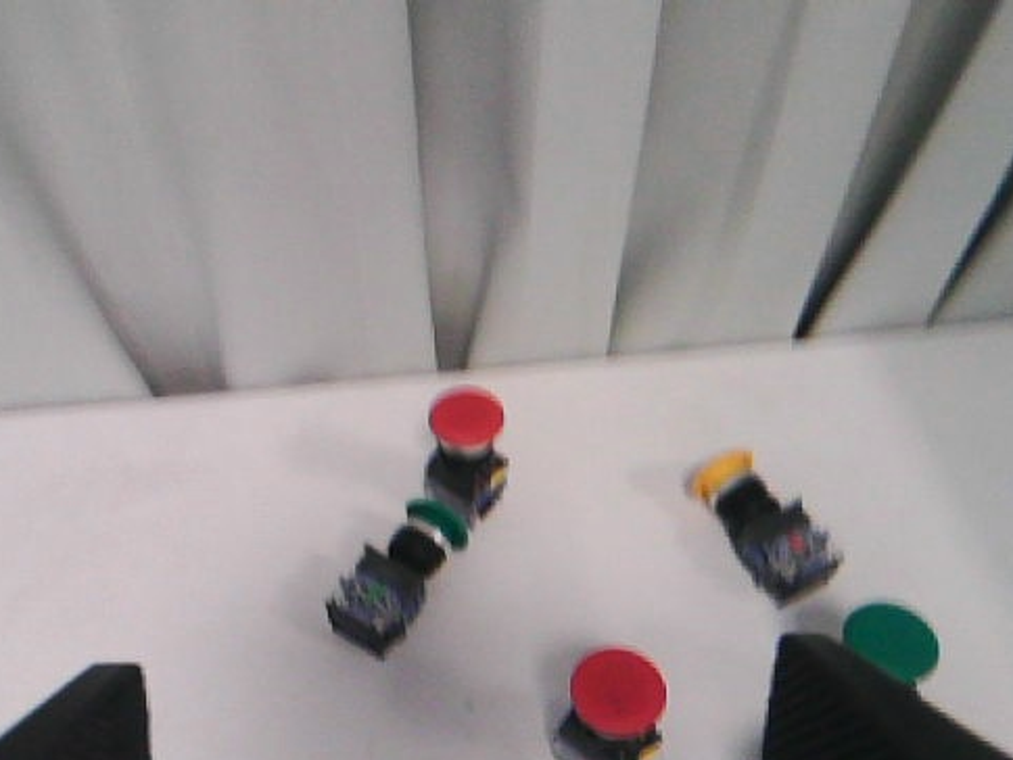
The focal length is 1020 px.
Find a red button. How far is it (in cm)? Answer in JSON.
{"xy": [619, 694], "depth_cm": 41.5}
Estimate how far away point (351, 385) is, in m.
0.62
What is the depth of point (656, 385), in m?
0.62
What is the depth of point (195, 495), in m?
0.57
